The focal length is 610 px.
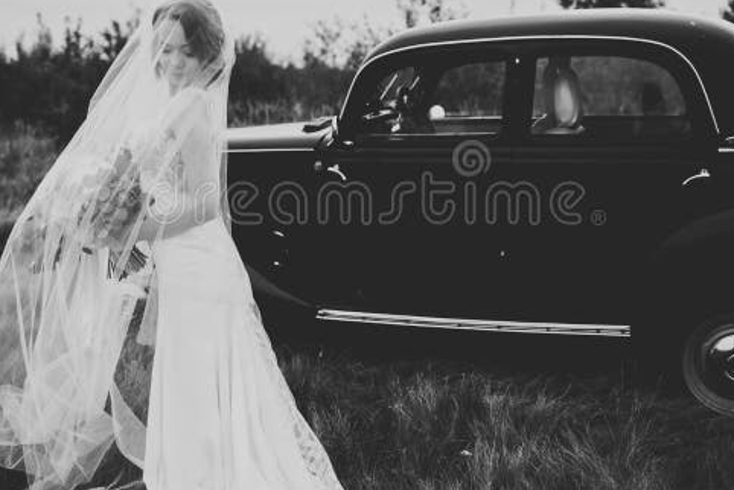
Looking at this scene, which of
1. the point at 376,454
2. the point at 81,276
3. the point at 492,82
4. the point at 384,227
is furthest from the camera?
the point at 492,82

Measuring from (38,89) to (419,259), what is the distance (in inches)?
460

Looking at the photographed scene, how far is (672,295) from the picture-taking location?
114 inches

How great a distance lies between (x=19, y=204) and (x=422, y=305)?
5986 mm

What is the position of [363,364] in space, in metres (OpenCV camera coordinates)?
(-0.02, 0.69, 3.68)

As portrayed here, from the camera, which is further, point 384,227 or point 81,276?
point 384,227

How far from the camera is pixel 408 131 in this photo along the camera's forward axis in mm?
3620

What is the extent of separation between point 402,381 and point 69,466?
1.71m

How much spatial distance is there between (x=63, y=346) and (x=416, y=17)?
11152 millimetres

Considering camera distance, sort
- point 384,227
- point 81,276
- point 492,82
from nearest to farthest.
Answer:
point 81,276, point 384,227, point 492,82

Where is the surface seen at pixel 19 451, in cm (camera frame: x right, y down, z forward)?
(-142, 83, 261)

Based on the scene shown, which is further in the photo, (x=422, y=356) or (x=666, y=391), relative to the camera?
(x=422, y=356)

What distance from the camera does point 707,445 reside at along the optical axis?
2.74 m

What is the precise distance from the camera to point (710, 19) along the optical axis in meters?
2.91

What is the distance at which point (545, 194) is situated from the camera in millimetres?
3062

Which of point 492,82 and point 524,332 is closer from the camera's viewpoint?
point 524,332

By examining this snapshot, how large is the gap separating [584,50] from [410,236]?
4.31 ft

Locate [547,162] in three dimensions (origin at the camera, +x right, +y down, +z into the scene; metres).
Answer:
(0.91, -0.42, 3.03)

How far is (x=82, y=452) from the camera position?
2484mm

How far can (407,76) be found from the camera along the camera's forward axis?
11.8 feet

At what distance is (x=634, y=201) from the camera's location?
292 centimetres

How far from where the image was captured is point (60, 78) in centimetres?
1202

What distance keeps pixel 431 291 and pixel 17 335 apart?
6.46 feet
